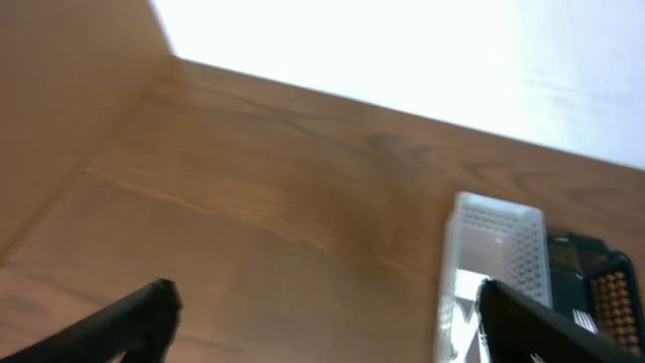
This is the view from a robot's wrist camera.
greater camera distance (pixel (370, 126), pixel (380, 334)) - Pixel (370, 126)
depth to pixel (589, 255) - 49 cm
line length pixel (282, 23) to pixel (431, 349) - 62 cm
